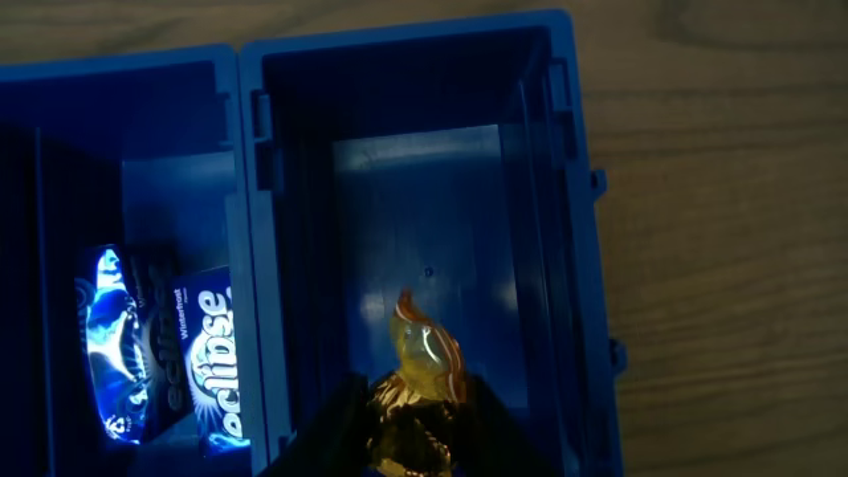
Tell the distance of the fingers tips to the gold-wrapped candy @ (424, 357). 2.3cm
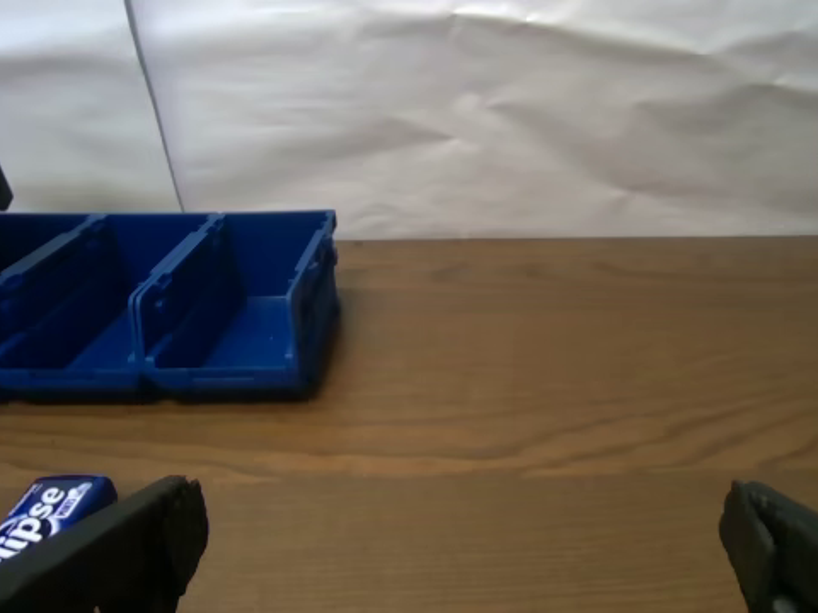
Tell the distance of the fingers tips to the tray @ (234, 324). 40.5cm
